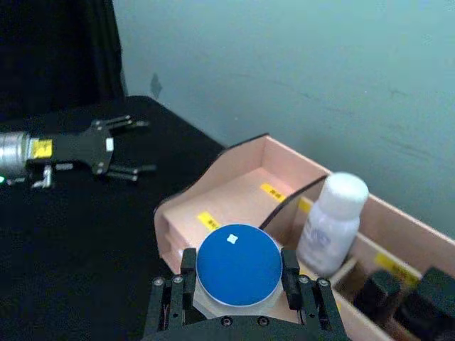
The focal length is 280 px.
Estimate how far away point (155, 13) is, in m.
0.669
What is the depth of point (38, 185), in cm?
32.2
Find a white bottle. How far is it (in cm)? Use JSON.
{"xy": [330, 227], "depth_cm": 23.6}
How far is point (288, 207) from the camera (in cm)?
30.7
